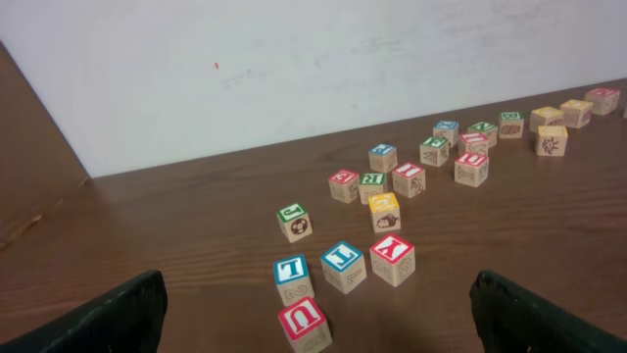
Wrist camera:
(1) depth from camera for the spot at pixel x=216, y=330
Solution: 11.4 in
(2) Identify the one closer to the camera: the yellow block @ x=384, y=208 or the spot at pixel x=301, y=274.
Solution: the spot at pixel x=301, y=274
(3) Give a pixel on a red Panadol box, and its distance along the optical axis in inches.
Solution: not visible
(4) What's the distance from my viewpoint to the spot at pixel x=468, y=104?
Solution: 23.5 in
